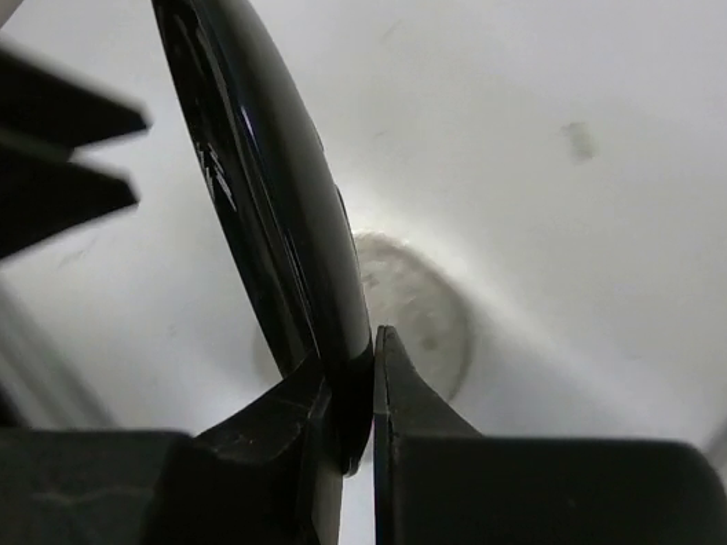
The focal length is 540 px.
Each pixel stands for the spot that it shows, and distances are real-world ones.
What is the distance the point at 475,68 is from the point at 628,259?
183 mm

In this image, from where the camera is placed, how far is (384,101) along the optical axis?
425 millimetres

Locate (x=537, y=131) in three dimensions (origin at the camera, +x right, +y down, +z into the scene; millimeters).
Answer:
(126, -102, 385)

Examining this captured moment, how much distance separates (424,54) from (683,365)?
29.2cm

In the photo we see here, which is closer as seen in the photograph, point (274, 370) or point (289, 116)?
point (289, 116)

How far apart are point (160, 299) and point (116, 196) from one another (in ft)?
0.806

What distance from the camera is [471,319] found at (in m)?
0.370

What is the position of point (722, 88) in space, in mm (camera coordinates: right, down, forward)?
(245, -126, 355)

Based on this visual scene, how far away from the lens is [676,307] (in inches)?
13.17

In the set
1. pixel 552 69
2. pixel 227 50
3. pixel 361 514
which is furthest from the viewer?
pixel 552 69

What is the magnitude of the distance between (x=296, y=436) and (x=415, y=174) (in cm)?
34.7

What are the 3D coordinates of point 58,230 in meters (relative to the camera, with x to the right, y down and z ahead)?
(-0.117, -0.016, 0.210)

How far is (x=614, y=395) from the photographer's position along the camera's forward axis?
33.4 cm

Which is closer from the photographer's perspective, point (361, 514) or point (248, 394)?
point (361, 514)

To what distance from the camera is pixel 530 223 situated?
1.221 feet

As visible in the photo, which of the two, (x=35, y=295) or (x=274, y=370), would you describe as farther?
(x=35, y=295)

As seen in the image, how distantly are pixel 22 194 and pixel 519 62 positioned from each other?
1.116 ft

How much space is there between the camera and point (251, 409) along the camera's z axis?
0.089 metres

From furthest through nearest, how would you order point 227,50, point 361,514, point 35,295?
point 35,295 > point 227,50 > point 361,514

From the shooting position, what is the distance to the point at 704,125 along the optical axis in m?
0.353

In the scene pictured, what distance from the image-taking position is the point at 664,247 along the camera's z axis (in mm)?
344

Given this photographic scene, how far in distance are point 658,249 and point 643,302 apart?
0.119ft

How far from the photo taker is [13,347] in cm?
47.5
